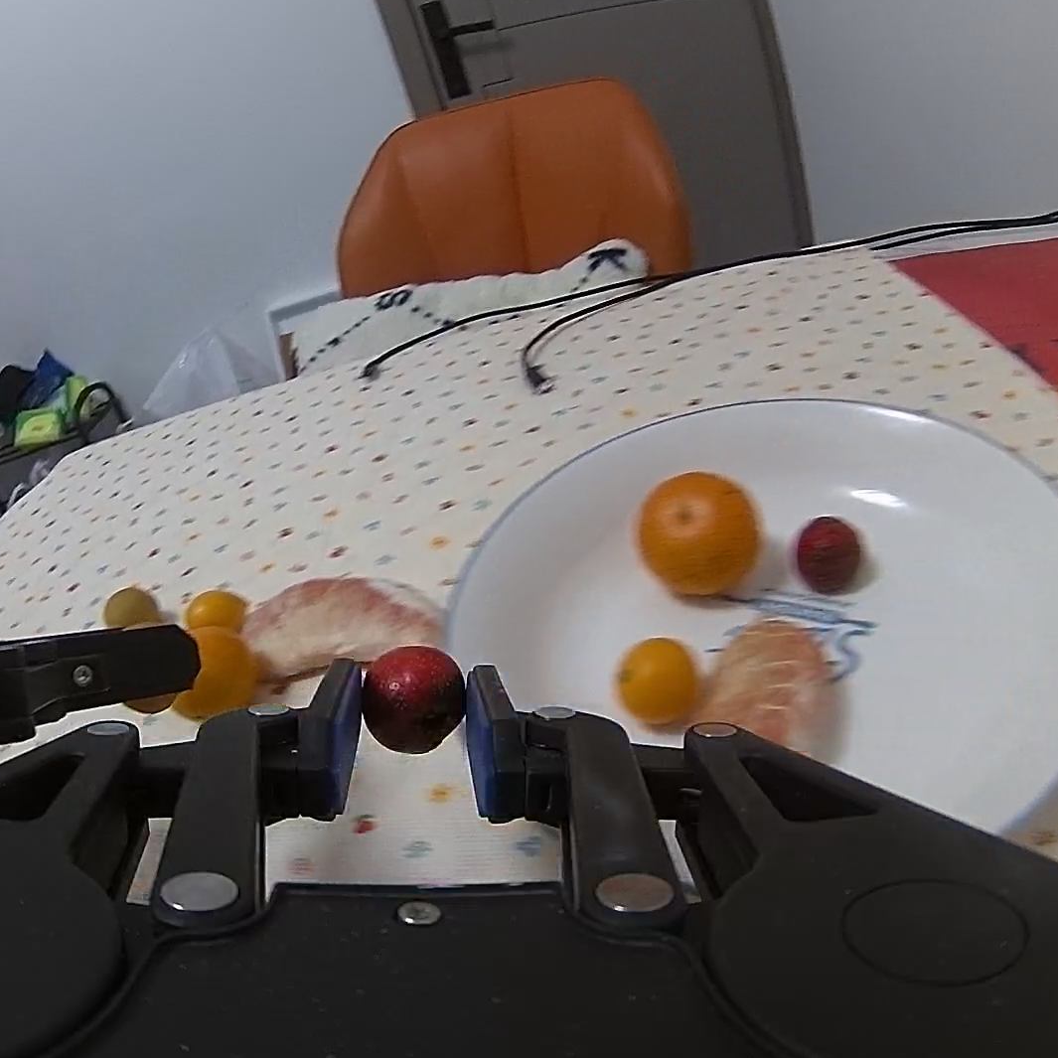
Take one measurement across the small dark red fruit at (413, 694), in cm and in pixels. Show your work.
True size: about 2.0 cm
Edges: (413, 646), (413, 754)
Apparent size = 754 - 646 = 108 px
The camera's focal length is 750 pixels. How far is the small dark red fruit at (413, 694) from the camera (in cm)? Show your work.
Depth = focal length * true size / apparent size = 750 * 2.0 / 108 = 13.9 cm
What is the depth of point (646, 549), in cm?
24.1
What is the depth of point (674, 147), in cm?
151.8
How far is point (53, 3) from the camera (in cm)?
137.8
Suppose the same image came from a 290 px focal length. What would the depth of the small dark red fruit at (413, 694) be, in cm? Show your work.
Depth = focal length * true size / apparent size = 290 * 2.0 / 108 = 5.4 cm
